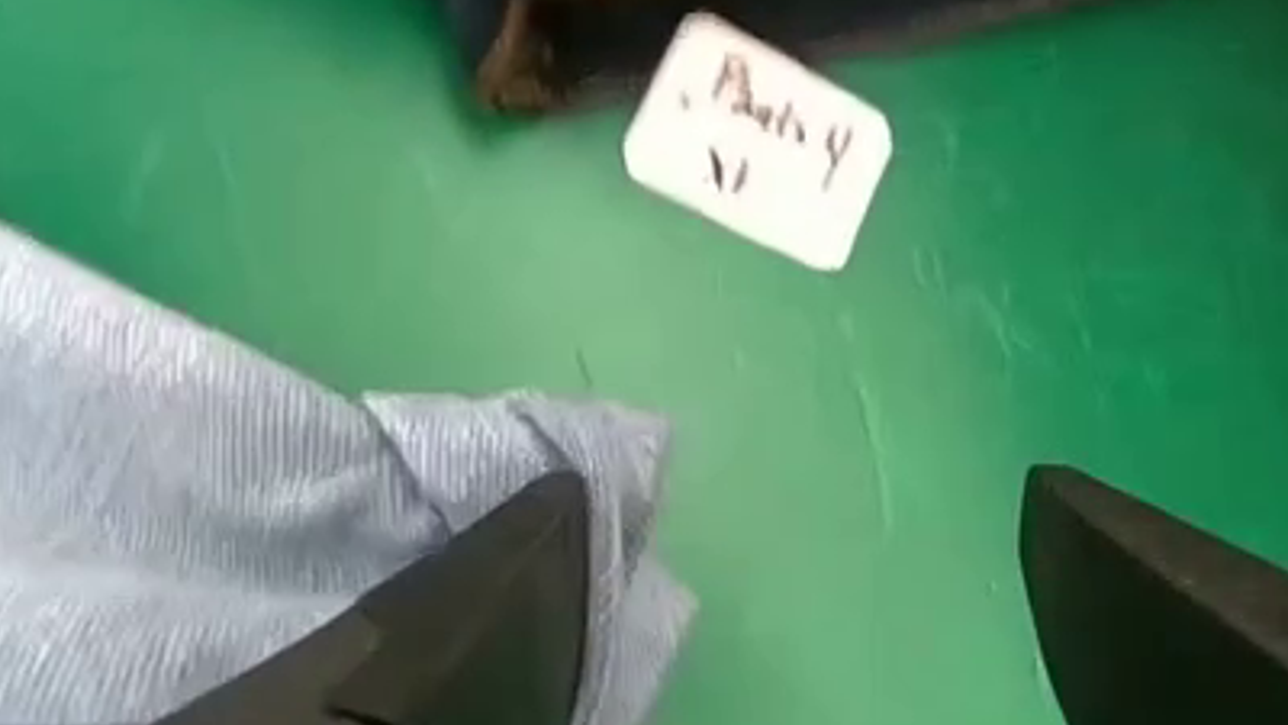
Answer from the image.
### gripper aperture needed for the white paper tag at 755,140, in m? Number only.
0.051

